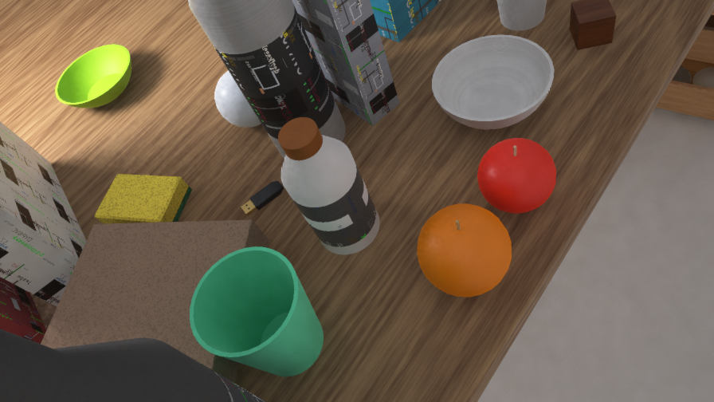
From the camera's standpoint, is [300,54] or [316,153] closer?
[316,153]

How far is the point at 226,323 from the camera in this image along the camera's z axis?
0.409 meters

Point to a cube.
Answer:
(592, 23)

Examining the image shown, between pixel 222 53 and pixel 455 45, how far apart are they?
0.878 ft

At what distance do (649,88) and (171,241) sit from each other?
1.499 ft

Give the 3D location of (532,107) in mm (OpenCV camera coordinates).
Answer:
(152, -81, 462)

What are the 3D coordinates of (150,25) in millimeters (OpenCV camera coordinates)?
(-301, -255, 775)

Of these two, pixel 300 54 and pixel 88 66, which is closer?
pixel 300 54

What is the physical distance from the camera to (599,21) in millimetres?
505

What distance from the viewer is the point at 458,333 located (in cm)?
41.1

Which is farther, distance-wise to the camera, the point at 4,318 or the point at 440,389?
the point at 4,318

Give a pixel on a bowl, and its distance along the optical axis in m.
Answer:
(95, 77), 0.725 m

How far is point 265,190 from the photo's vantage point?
1.746 feet

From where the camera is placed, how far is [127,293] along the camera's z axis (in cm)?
46.6

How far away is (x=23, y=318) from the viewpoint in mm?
497

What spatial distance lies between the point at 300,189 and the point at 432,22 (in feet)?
1.041

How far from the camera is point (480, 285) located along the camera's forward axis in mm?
385

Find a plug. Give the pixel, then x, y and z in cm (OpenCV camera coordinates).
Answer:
(263, 197), at (-9.3, -0.4, 52.8)

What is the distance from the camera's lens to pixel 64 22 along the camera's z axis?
0.848 metres

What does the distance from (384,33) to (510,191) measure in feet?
0.943
